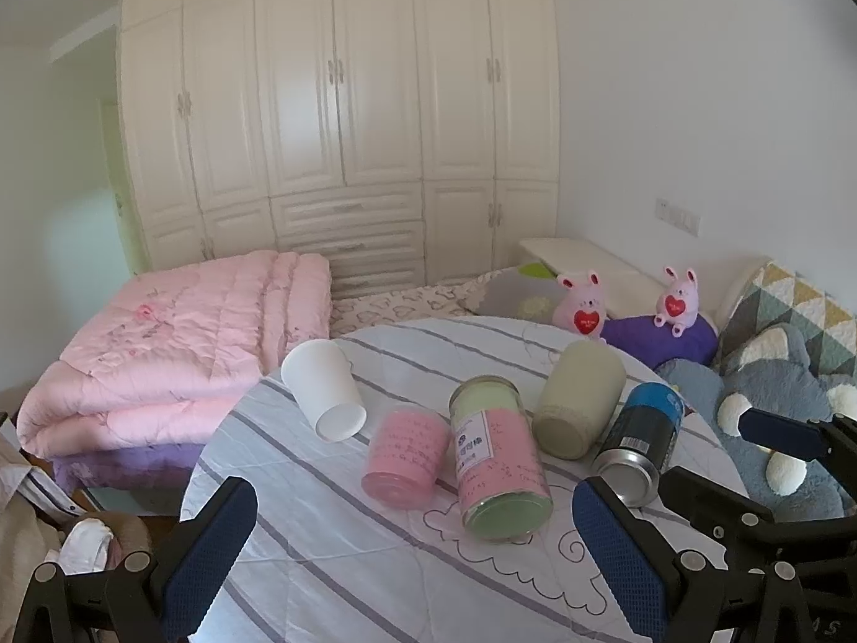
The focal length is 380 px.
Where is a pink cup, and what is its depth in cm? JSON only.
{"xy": [405, 455], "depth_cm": 27.8}
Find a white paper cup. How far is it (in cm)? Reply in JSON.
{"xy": [325, 390], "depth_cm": 34.0}
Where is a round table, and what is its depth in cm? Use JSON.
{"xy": [396, 632], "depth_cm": 20.6}
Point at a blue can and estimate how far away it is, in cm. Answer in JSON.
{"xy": [644, 443], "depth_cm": 25.4}
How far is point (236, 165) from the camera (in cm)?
157.3
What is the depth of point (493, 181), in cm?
183.6
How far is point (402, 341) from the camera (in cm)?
50.2
